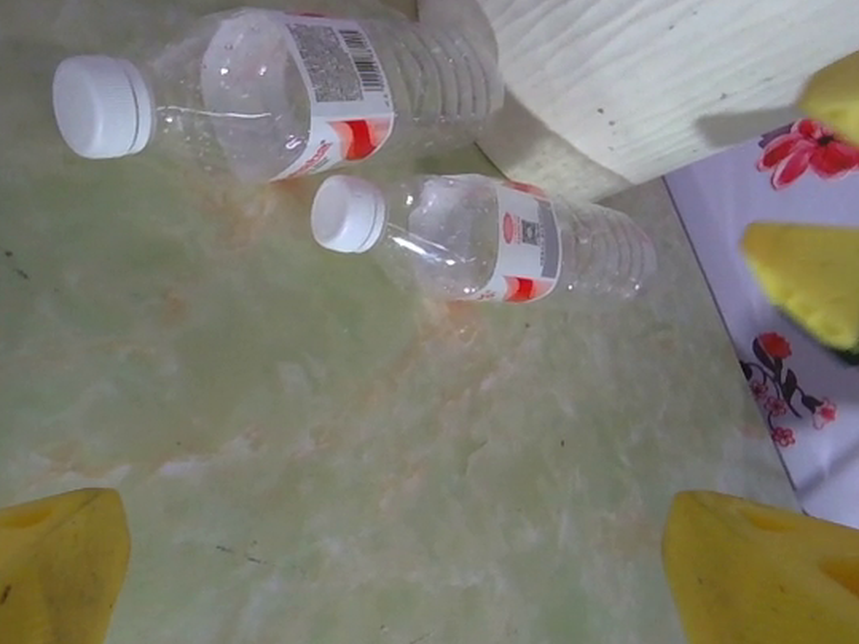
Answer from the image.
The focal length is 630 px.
How much jaw opening does the bottle seen at (x=271, y=94) require in millimetres? Answer in JSON.
Answer: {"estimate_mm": 62}
Compute the norm of the vector from the ribbed cream-white round bin seen at (x=662, y=32) to the bottle seen at (x=271, y=94). [millimetres] Answer in JSON.
Answer: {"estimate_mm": 210}
How much distance separates the camera from the bottle seen at (x=271, y=94) in millimetres? Answer in JSON.
Answer: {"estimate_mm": 223}
